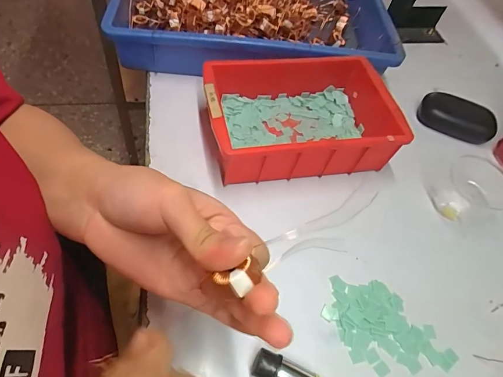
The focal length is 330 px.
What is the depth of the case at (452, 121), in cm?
43.3
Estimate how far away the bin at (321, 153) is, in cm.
37.7
